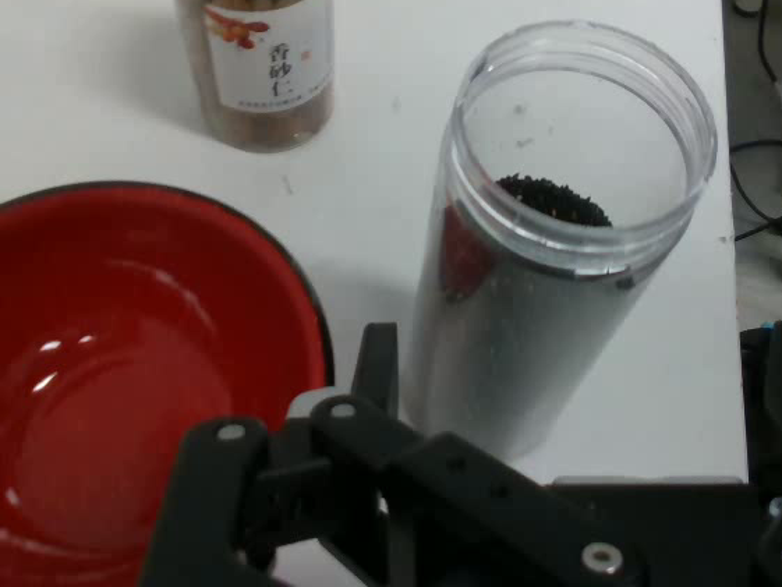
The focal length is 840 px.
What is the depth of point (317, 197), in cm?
38.4
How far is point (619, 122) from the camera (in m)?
0.219
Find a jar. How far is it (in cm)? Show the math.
Pixel: (559, 293)
Endpoints: (433, 197), (653, 278)
Size in the image = sqrt((653 - 433)^2 + (278 - 197)^2) = 234 px
Actual size: about 5.8 cm
Depth = focal length * actual size / size in the image = 840 * 5.8 / 234 = 20.8 cm
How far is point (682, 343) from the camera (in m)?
0.365
